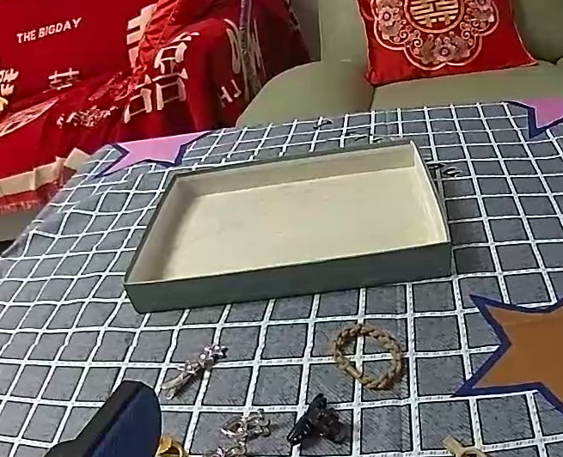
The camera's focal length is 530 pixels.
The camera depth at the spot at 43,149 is 1303 millimetres.
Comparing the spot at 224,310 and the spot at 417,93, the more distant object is the spot at 417,93.
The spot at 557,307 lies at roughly 362 millimetres from the camera.
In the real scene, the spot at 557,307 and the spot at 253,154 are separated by 438 millimetres, point to point.
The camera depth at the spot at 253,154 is 687 millimetres.
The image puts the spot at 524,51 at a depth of 1106 millimetres.
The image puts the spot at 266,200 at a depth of 582 millimetres.
